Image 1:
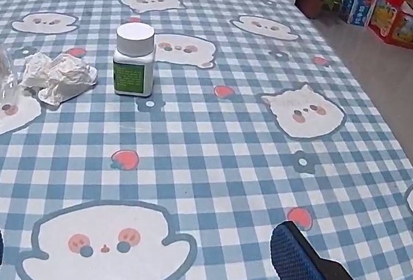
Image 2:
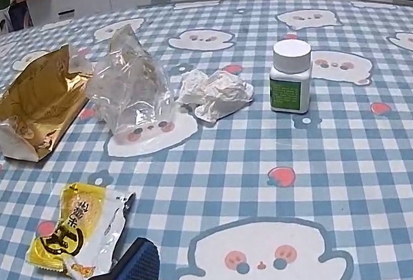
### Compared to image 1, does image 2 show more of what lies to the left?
yes

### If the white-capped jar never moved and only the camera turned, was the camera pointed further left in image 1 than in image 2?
no

